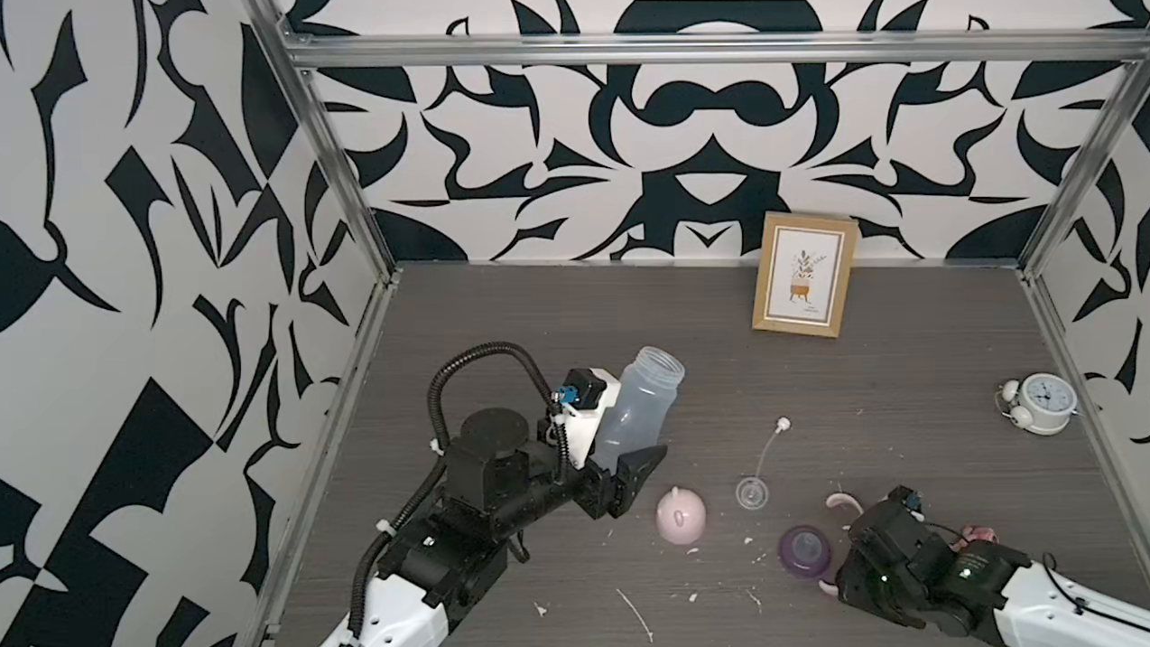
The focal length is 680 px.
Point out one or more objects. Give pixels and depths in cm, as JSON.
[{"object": "wooden picture frame", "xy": [806, 261], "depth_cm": 109.1}, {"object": "pink bottle cap dome", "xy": [681, 515], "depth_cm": 88.2}, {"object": "white alarm clock", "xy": [1043, 402], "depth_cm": 99.9}]
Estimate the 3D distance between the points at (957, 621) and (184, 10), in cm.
102.9
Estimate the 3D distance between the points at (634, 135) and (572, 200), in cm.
16.2
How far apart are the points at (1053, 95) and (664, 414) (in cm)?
79.4
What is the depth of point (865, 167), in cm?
112.9
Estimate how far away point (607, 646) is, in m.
0.833
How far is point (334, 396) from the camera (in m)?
1.112
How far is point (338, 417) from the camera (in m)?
1.090
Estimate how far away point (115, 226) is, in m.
0.700
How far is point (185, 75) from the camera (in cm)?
77.4
